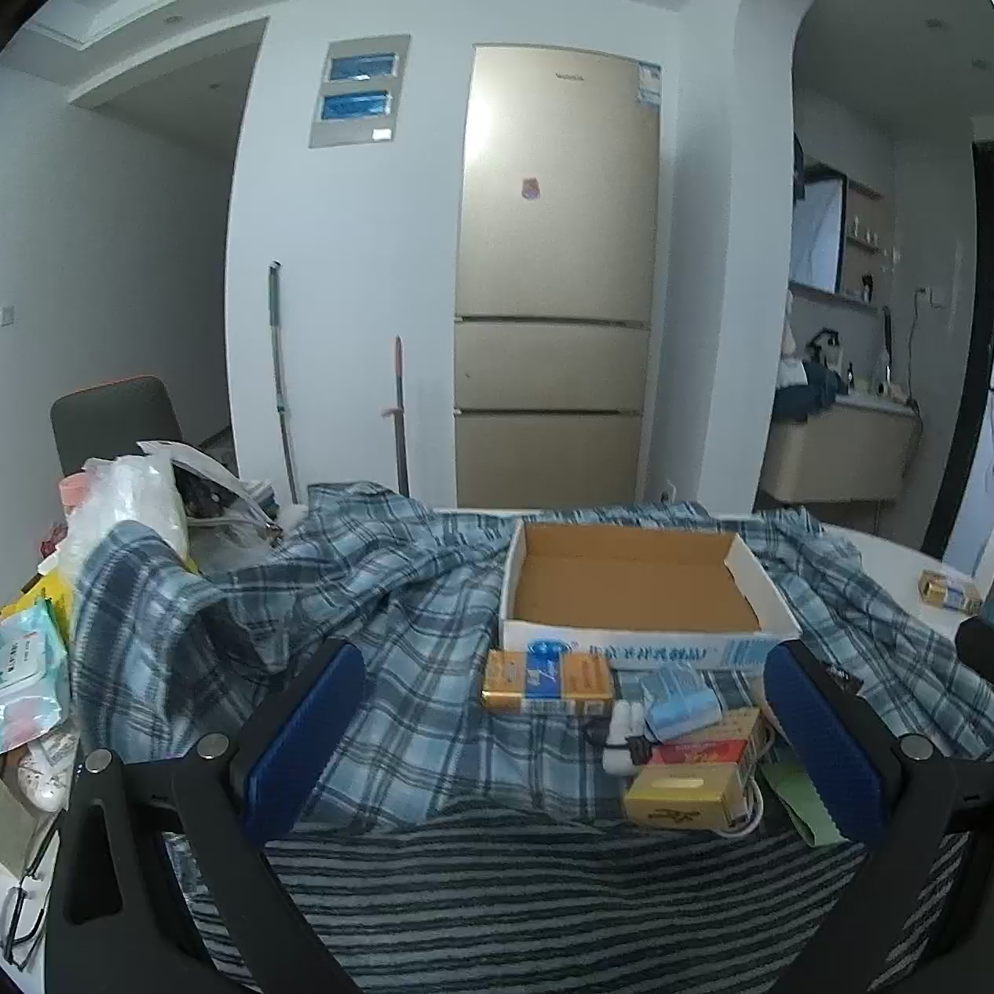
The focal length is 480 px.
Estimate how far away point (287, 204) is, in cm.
127.9
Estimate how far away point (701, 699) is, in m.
0.26
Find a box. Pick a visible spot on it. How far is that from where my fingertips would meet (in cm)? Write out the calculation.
Where the fingertips would meet: pixel (564, 628), depth ≈ 13.1 cm
Box: pixel (549, 680), depth ≈ 31.3 cm
Forward = object depth − fingertip depth = 31.3 − 13.1 = 18.2 cm
Right of the fingertips ≈ -1.0 cm
Down from the fingertips ≈ 8.5 cm
Total distance = √(forward² + right² + down²) = √(18.2² + (-1.0)² + 8.5²) = 20.1 cm
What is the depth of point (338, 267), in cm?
142.4
